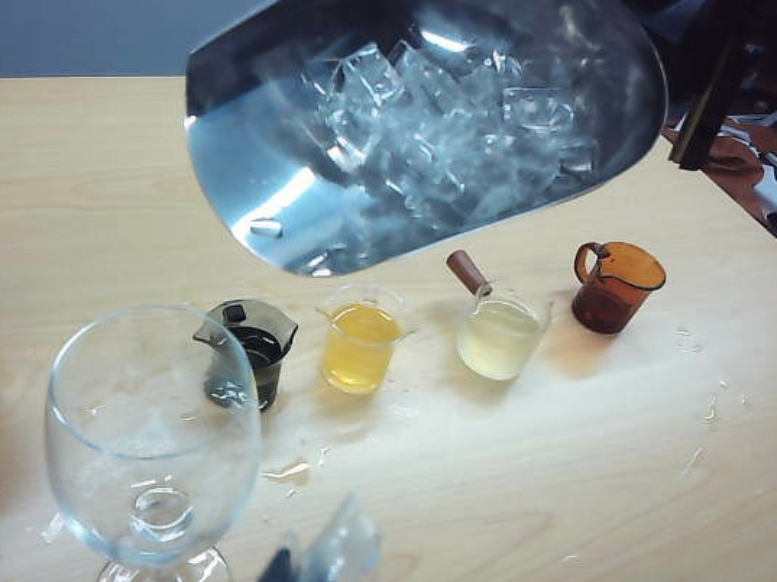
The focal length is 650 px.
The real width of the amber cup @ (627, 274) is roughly 7.9 cm.
